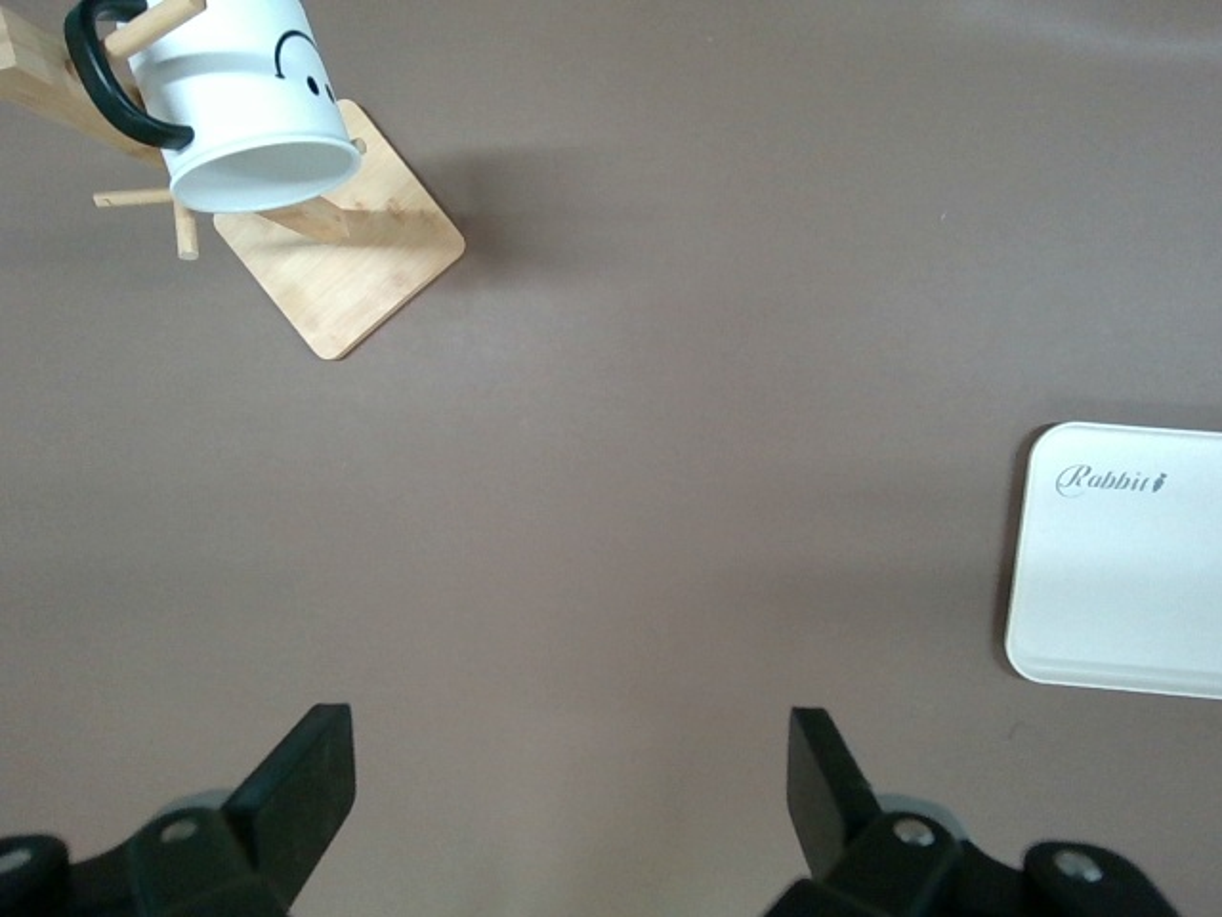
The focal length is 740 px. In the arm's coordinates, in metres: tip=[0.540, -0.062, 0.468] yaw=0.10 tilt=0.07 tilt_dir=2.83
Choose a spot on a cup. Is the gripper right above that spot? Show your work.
Cup: pixel (243, 119)
Spot straight below the gripper: (639, 504)
Offset right in the image ≈ -0.166 m
Offset up in the image ≈ 0.211 m
Image right, in the arm's axes = (cos(yaw), sin(yaw)) = (cos(0.10), sin(0.10)) = (0.995, 0.100)
Image up, in the arm's axes = (-sin(yaw), cos(yaw)) = (-0.100, 0.995)
Move = offset right · image right + offset up · image up = -0.166 · (0.995, 0.100) + 0.211 · (-0.100, 0.995) = (-0.186, 0.193) m
Target = tip + move = (0.540, -0.062) + (-0.186, 0.193) = (0.354, 0.131) m
Distance to move = √((-0.186)² + 0.193²) = 0.268 m
Lined up (within 0.02 m)? 0.268 ≥ 0.02, so no
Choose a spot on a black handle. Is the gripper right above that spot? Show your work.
Black handle: pixel (86, 52)
Spot straight below the gripper: (639, 504)
Offset right in the image ≈ -0.212 m
Offset up in the image ≈ 0.226 m
Image right, in the arm's axes = (cos(yaw), sin(yaw)) = (cos(0.10), sin(0.10)) = (0.995, 0.100)
Image up, in the arm's axes = (-sin(yaw), cos(yaw)) = (-0.100, 0.995)
Move = offset right · image right + offset up · image up = -0.212 · (0.995, 0.100) + 0.226 · (-0.100, 0.995) = (-0.234, 0.204) m
Target = tip + move = (0.540, -0.062) + (-0.234, 0.204) = (0.306, 0.142) m
Distance to move = √((-0.234)² + 0.204²) = 0.310 m
Lined up (within 0.02 m)? 0.310 ≥ 0.02, so no
